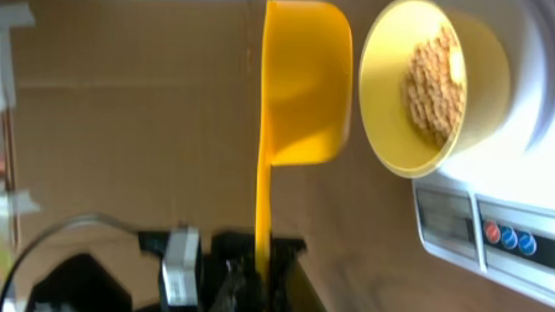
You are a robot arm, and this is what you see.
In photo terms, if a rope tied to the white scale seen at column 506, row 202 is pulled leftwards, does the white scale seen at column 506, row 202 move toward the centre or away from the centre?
toward the centre
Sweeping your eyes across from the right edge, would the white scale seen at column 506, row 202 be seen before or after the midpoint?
before
